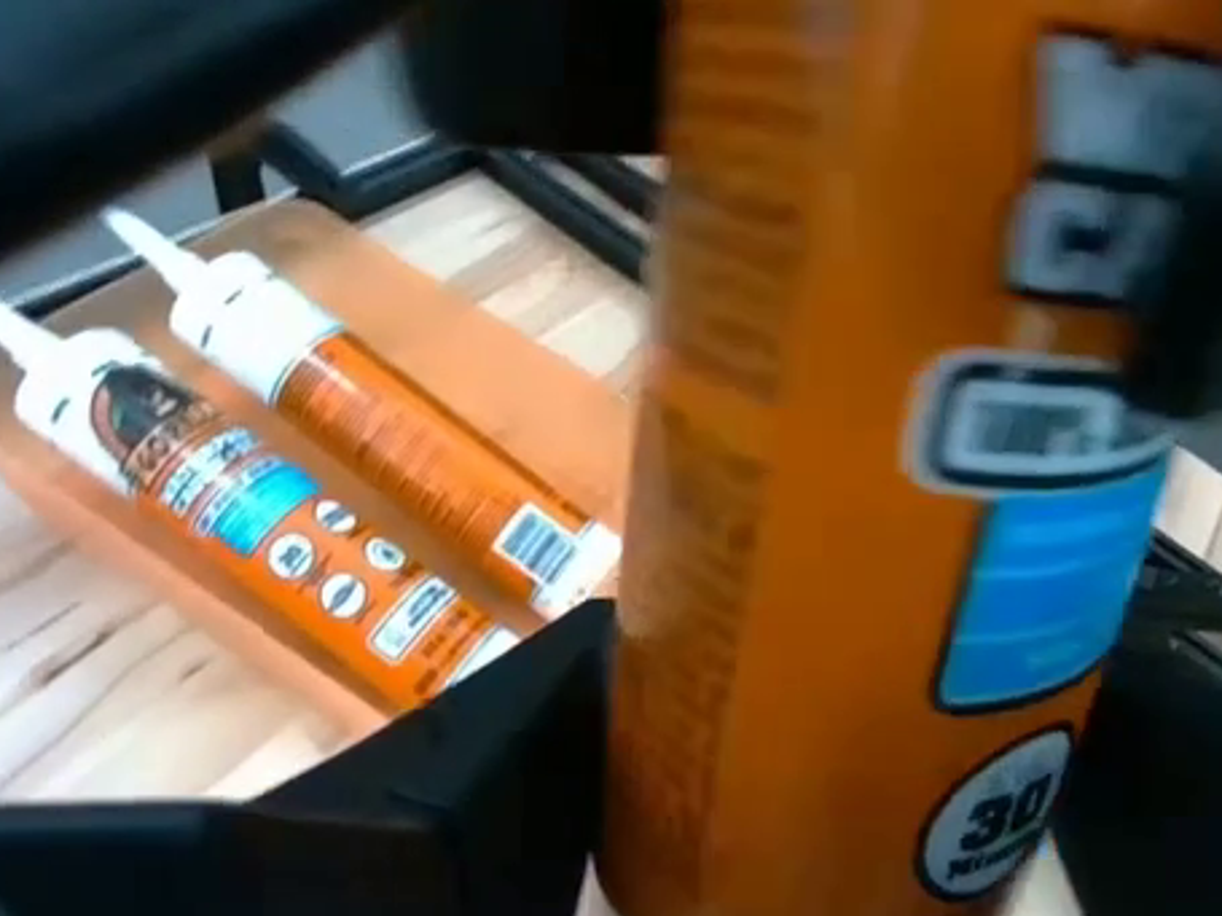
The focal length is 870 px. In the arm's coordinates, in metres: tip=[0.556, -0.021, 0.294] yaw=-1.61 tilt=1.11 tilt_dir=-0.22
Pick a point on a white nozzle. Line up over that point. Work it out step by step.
White nozzle: at (183, 269)
Going straight down, the gripper lands at: (822, 645)
Error right in the picture ≈ -0.201 m
Error up in the picture ≈ 0.268 m
Picture right, in the arm's axes = (cos(yaw), sin(yaw)) = (cos(-1.61), sin(-1.61)) = (-0.039, -0.999)
Picture up, in the arm's axes = (-sin(yaw), cos(yaw)) = (0.999, -0.039)
Move = error right · picture right + error up · picture up = -0.201 · (-0.039, -0.999) + 0.268 · (0.999, -0.039) = (0.276, 0.190) m
Target = tip + move = (0.556, -0.021) + (0.276, 0.190) = (0.832, 0.169) m
Distance to move = √(0.276² + 0.190²) = 0.335 m
Lined up before moving (within 0.02 m)? 0.335 ≥ 0.02, so no
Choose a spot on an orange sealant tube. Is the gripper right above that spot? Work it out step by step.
Orange sealant tube: at (901, 460)
Going straight down, the gripper lands at: (822, 645)
Error right in the picture ≈ -0.017 m (measured parallel to the ground, though from here the point appears right of the landing spot)
Error up in the picture ≈ -0.018 m (measured parallel to the ground, though from here the point appears above the landing spot)
Picture right, in the arm's axes = (cos(yaw), sin(yaw)) = (cos(-1.61), sin(-1.61)) = (-0.039, -0.999)
Picture up, in the arm's axes = (-sin(yaw), cos(yaw)) = (0.999, -0.039)
Move = error right · picture right + error up · picture up = -0.017 · (-0.039, -0.999) + (-0.018) · (0.999, -0.039) = (-0.017, 0.018) m
Target = tip + move = (0.556, -0.021) + (-0.017, 0.018) = (0.539, -0.003) m
Distance to move = √((-0.017)² + 0.018²) = 0.025 m
Lined up (within 0.02 m)? 0.025 ≥ 0.02, so no
